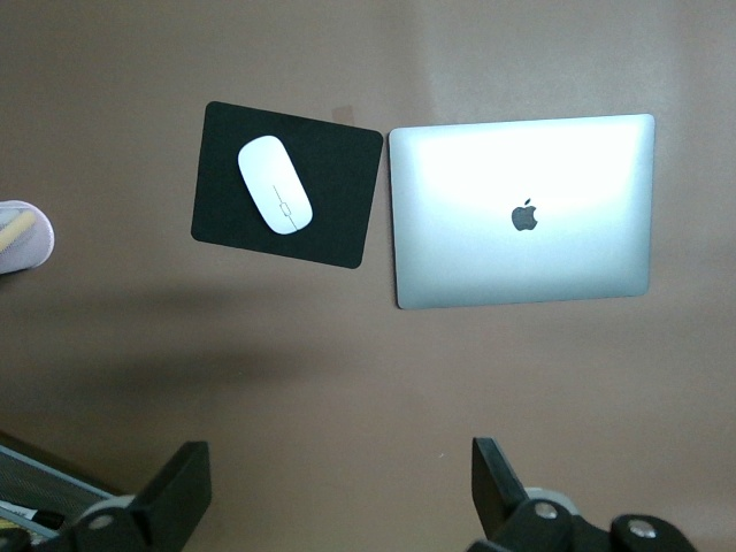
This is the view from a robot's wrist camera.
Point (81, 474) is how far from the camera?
~582 millimetres

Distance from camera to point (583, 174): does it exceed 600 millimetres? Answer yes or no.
No

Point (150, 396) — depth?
~563 millimetres

